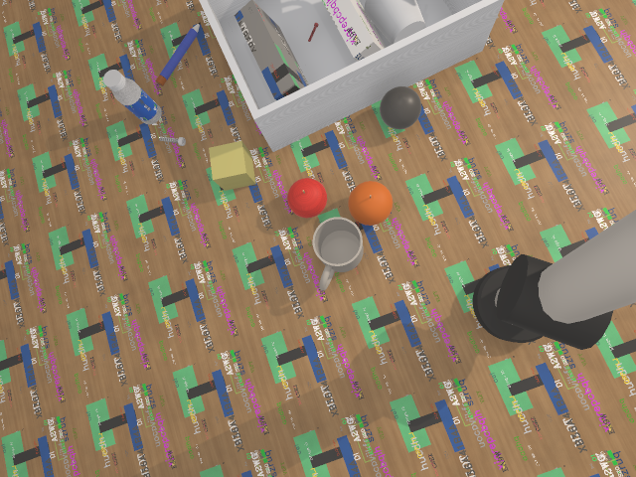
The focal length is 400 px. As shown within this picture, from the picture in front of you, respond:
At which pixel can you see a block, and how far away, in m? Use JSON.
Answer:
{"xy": [232, 165], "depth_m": 0.642}

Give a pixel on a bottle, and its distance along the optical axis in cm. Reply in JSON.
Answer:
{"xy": [132, 96], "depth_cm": 66.0}

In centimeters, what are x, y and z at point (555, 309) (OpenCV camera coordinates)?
(24.8, 7.4, 41.8)

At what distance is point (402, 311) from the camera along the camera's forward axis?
622 millimetres

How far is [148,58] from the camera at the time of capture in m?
0.77

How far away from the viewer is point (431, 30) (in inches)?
22.59

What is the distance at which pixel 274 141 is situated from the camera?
66.7 cm

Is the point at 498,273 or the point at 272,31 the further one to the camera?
the point at 272,31

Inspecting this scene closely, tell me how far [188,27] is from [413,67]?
44.4 cm

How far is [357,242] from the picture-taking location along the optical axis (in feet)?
2.12

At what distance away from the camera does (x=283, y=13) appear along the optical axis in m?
0.75

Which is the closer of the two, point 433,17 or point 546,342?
point 546,342

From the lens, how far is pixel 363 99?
665 millimetres

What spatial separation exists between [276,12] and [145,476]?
827 millimetres

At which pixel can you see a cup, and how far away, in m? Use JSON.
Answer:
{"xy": [396, 18], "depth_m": 0.634}

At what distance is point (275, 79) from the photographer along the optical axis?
0.62 metres

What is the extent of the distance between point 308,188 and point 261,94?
225 millimetres

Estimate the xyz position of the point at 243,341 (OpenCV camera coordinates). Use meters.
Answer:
(-0.119, 0.166, 0.643)

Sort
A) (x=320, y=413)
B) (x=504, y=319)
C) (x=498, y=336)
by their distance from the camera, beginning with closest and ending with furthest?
(x=504, y=319)
(x=498, y=336)
(x=320, y=413)

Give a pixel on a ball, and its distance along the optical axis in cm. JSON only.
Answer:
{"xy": [400, 107], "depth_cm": 61.8}

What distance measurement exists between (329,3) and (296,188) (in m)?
0.30
